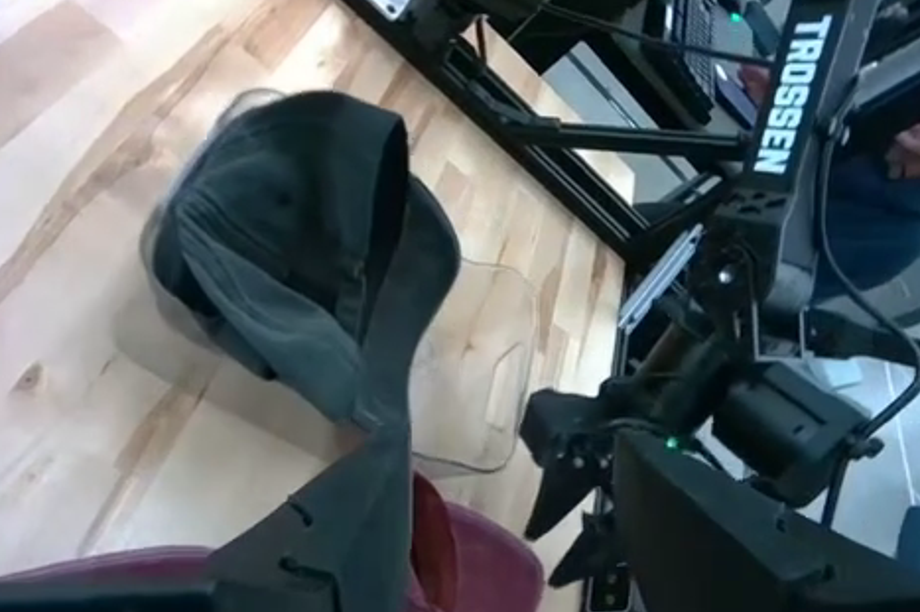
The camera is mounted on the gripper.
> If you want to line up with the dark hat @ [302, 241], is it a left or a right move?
left
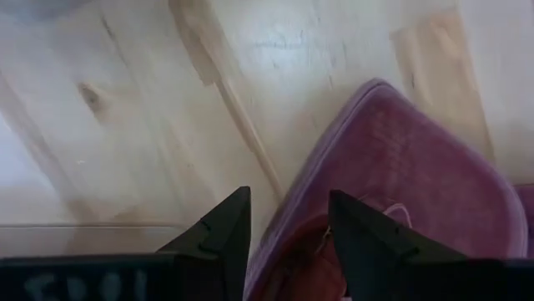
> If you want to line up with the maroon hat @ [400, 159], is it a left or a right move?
right
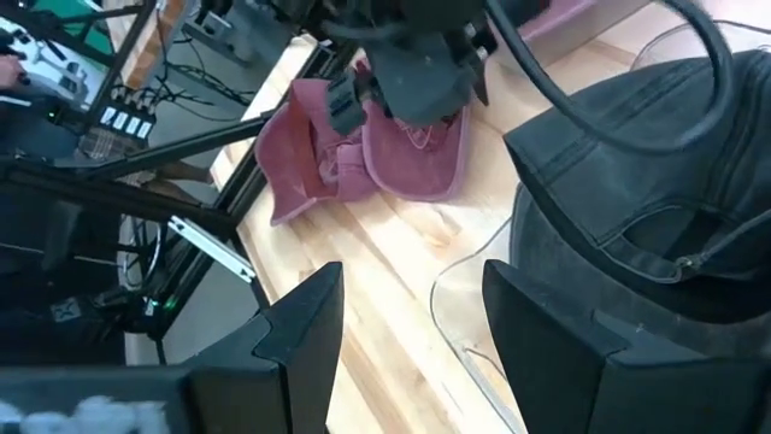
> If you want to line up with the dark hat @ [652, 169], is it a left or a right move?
right
